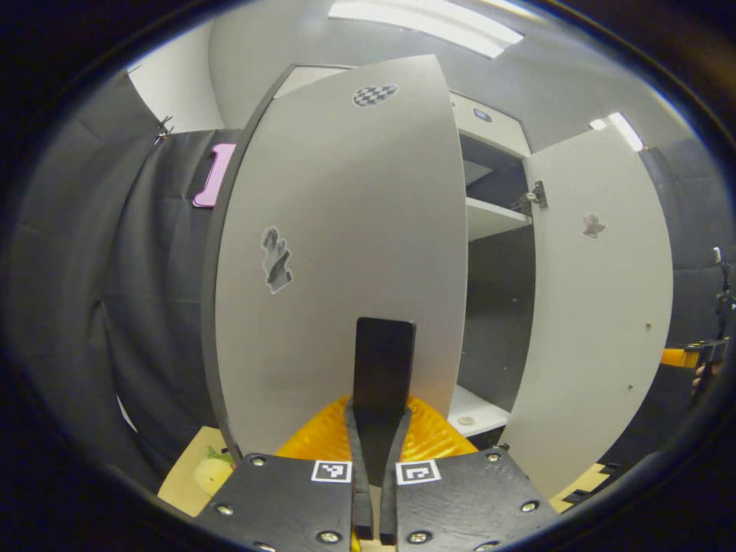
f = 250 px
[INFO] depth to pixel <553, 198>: 327 mm.
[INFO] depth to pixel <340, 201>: 181 mm.
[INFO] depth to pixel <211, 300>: 203 mm.
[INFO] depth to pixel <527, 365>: 366 mm.
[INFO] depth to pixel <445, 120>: 164 mm.
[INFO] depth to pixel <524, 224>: 399 mm.
